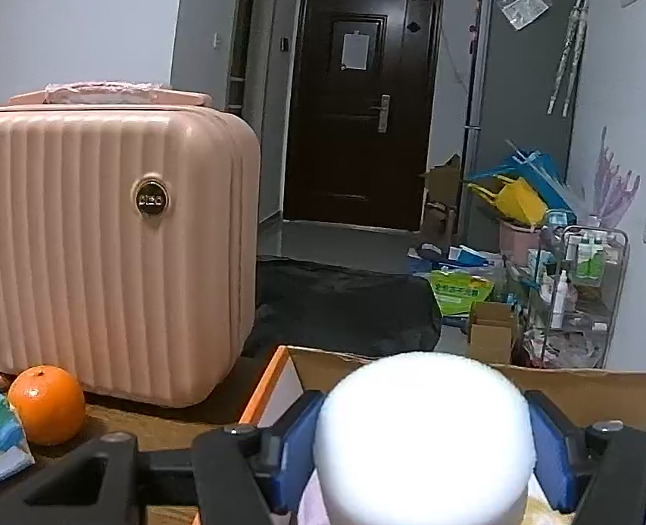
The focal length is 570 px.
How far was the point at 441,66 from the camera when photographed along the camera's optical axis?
4.38m

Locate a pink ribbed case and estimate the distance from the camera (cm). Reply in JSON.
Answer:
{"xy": [88, 251], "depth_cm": 40.7}

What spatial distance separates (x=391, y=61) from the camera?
444.5cm

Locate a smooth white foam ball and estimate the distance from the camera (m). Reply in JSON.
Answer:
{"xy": [425, 452], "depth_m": 0.113}

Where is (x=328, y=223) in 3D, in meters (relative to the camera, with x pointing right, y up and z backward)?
(0.043, 0.338, -4.885)

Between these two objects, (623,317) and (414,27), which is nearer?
(623,317)

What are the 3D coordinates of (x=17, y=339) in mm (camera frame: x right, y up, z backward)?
(-268, -64, -439)

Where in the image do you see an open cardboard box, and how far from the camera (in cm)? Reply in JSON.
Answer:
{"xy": [596, 392], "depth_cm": 39.7}

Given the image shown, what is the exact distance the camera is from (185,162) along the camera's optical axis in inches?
14.96

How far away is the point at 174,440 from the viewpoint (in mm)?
409

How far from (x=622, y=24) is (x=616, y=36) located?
92 mm

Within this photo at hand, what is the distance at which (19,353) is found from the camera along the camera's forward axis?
17.43 inches

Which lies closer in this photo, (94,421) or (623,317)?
(94,421)

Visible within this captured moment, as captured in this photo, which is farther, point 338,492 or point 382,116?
point 382,116

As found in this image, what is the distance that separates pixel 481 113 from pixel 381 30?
2.03 metres

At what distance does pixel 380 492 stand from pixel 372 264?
373.9cm

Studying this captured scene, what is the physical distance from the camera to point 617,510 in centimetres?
6.7

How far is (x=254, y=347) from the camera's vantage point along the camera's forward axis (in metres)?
1.29

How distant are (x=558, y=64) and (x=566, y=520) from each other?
285.9 cm

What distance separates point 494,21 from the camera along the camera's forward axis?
263.6cm
